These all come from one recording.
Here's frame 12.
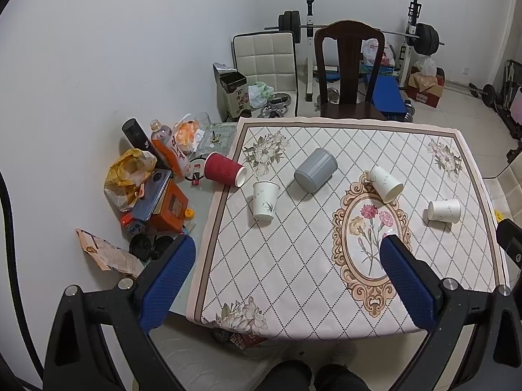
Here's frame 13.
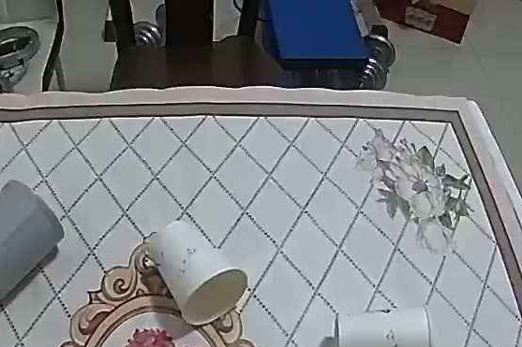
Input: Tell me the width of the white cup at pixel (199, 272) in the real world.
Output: 0.064 m
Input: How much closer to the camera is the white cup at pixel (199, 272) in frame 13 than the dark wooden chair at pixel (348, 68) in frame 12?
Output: 0.688 m
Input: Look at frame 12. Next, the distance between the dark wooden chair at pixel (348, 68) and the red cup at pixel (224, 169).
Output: 1.015 m
